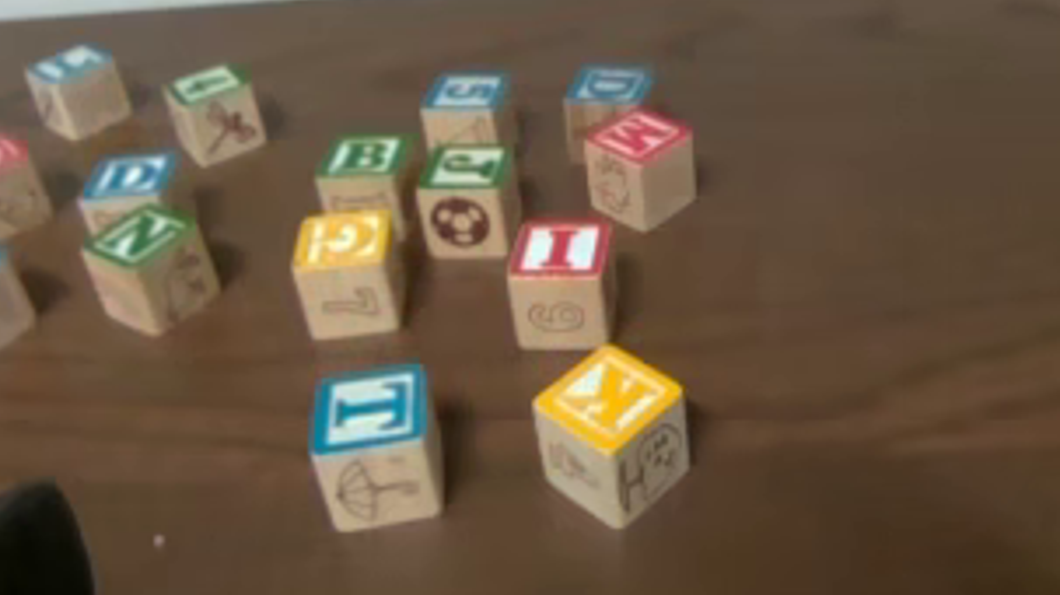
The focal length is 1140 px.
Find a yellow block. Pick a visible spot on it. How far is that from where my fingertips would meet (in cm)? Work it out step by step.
Where the fingertips would meet: at (630, 566), depth: about 9.5 cm
Yellow block: at (617, 393), depth: about 30.7 cm
Ahead = object depth - fingertip depth = 30.7 - 9.5 = 21.2 cm
Right of the fingertips: about -0.4 cm
Down from the fingertips: about 3.1 cm
Total distance = sqrt(ahead^2 + right^2 + down^2) = sqrt(21.2^2 + (-0.4)^2 + 3.1^2) = 21.4 cm
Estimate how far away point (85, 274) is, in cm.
42.4
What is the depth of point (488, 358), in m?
0.369
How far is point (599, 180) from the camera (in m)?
0.425
